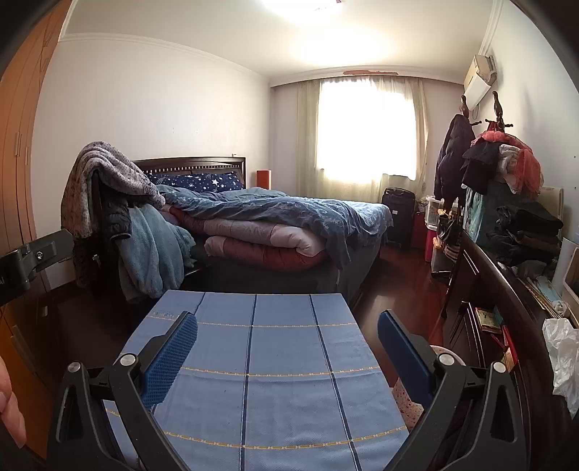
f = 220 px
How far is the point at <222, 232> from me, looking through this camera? 947 mm from the camera.
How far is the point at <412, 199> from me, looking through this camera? 2490 mm from the camera.
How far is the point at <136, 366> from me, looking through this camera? 59 mm from the camera.
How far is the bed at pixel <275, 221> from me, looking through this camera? 815 mm from the camera.
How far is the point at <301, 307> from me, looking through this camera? 612 mm from the camera.
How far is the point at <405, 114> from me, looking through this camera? 2352 mm from the camera.
